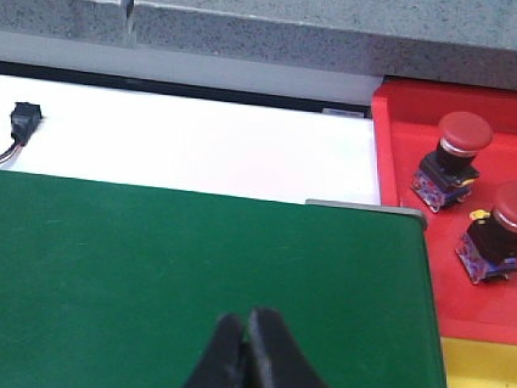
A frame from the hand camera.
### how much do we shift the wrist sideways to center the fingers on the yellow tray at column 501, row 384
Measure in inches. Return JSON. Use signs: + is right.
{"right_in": 6.4}

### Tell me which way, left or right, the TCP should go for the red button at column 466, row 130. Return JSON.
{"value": "right"}

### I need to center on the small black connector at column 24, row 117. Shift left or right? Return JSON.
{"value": "left"}

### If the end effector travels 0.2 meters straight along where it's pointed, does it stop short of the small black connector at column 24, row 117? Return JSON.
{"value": true}

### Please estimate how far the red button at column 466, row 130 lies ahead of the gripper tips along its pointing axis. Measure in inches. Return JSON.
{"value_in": 12.6}

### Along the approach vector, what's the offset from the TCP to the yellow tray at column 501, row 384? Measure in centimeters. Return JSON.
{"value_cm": 21.6}

